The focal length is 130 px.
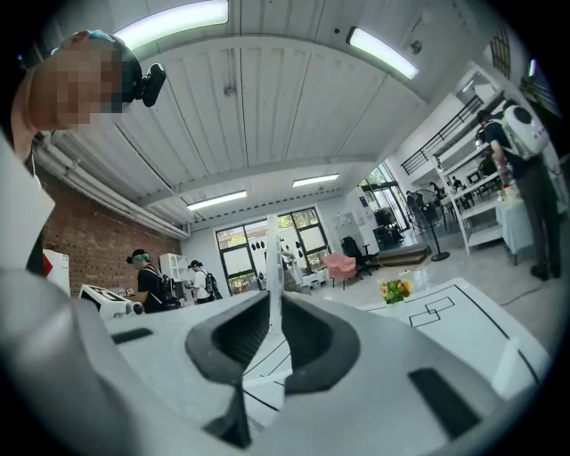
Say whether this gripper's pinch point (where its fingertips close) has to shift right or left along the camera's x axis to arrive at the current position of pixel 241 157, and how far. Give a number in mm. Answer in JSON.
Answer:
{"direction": "left", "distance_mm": 640}

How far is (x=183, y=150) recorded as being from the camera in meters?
1.501

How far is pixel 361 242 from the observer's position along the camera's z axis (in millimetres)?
3743

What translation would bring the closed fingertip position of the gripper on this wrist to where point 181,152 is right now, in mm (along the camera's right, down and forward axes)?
(-1410, -1113, 1416)

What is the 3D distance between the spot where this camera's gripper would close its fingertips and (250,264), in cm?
376.3

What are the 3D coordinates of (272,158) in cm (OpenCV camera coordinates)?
(-15.7, -124.5, 231.0)

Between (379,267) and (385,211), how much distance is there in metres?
1.948

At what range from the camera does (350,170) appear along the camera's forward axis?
3.341 m

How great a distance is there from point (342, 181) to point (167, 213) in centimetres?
487.5

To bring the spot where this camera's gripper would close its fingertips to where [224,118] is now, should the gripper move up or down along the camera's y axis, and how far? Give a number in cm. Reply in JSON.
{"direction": "up", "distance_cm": 138.1}

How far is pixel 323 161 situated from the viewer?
264.1 centimetres

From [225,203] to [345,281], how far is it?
11.776ft

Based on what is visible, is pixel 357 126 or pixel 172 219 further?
pixel 172 219

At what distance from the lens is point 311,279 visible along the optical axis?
11.266 ft

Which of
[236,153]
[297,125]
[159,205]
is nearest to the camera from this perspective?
[297,125]

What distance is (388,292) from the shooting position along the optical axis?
34.4cm

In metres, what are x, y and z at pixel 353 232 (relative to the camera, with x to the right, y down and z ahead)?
(2.214, 0.181, 3.831)

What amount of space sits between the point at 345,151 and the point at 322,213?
188.4 cm

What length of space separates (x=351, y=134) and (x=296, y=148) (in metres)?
1.094

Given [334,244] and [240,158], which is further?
[334,244]

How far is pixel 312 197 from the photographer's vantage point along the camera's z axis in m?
4.140

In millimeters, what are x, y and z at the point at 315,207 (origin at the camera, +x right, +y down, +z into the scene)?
(1073, -612, 4033)

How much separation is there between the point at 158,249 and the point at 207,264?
1353 millimetres

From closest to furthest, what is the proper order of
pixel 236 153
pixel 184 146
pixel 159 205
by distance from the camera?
pixel 184 146 < pixel 236 153 < pixel 159 205

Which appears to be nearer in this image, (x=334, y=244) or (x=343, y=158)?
(x=343, y=158)

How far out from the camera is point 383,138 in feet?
7.446

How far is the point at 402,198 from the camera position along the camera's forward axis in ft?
11.400
